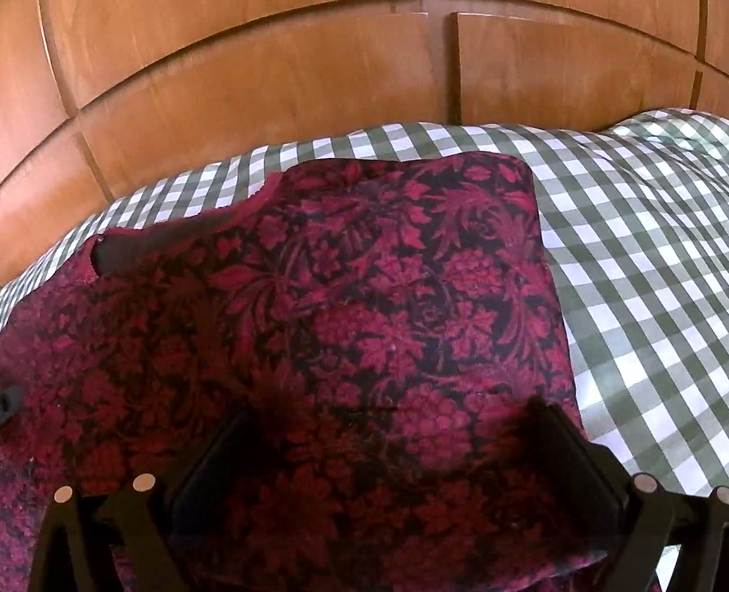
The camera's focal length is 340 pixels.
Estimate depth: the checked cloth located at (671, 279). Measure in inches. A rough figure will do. 6in
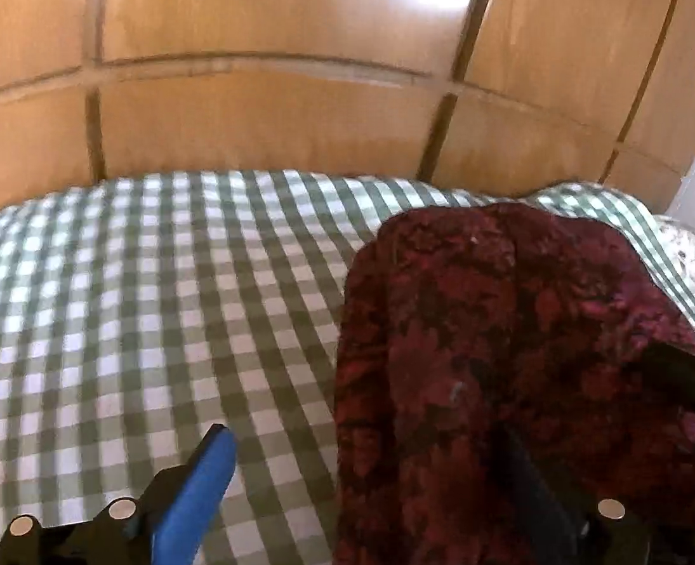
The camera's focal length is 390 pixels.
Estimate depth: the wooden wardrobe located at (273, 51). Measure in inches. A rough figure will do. 13in
